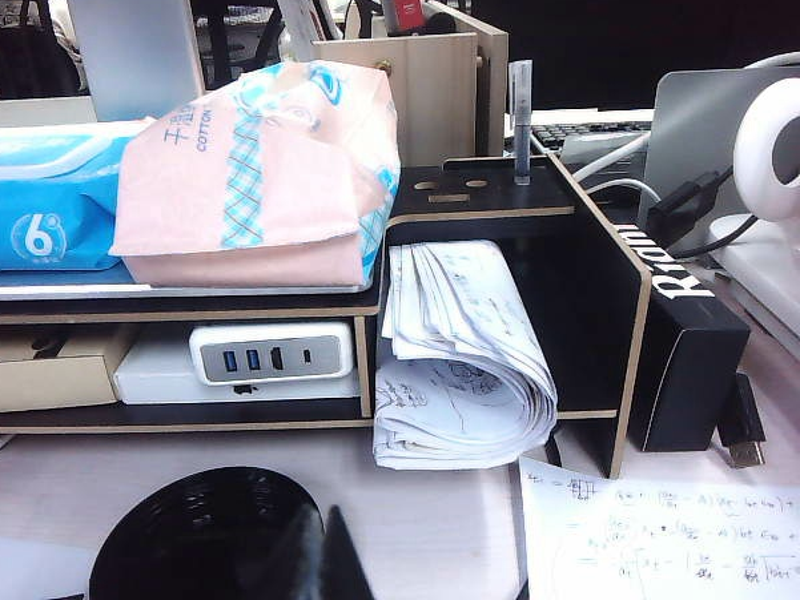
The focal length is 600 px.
In this gripper-camera shot, is the white USB hub positioned within 0.088 meters of the fingertips, measured point to point? (yes/no)
no

To bring the pink tissue pack into line with the stationary gripper, toward which side of the picture should it be moved?
right

Ignoring horizontal offset, is the pink tissue pack down or up from the round black disc in the frame?
up

Horizontally, is the round black disc to the left or right of the gripper in the frame?
left

Would moving the gripper ahead by 0.3 meters carry its fingertips past the pink tissue pack? (yes/no)
yes

